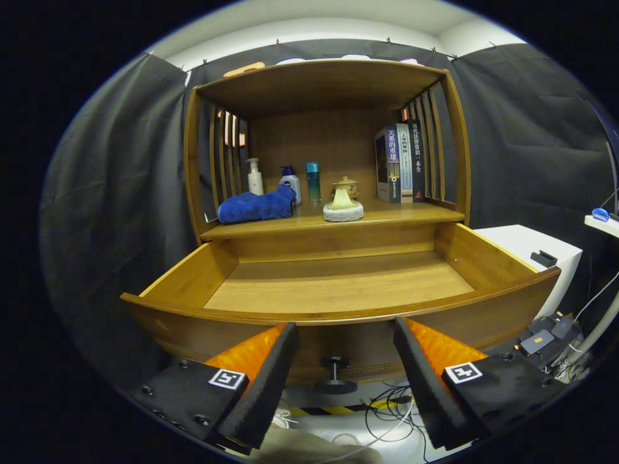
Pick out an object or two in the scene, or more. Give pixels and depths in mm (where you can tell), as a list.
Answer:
- drawer [338,283]: 385 mm
- blue cloth [257,206]: 447 mm
- wooden cabinet [325,155]: 676 mm
- dark knob [334,367]
- countertop [376,218]: 381 mm
- teal bottle [312,182]: 636 mm

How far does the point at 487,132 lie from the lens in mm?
782

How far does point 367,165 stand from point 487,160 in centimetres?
88.3

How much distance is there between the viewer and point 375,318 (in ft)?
0.438

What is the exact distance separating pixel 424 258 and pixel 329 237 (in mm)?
227

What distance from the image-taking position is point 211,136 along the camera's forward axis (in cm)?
43.2

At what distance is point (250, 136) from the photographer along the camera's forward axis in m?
0.665

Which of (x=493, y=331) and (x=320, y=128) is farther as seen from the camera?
(x=320, y=128)

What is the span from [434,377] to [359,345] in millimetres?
91

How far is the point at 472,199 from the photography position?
989mm

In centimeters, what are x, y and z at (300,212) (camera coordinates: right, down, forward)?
(-2.5, -5.7, 53.8)

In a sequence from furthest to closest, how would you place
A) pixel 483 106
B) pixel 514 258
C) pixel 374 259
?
pixel 483 106, pixel 374 259, pixel 514 258

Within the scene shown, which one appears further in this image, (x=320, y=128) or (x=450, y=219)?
(x=320, y=128)

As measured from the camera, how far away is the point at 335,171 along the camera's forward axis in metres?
0.690

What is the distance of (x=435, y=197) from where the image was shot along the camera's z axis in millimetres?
476

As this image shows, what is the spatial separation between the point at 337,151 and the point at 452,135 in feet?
1.344

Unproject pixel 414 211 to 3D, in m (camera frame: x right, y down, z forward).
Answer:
(0.223, -0.054, 0.410)

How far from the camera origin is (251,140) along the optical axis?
67.2cm
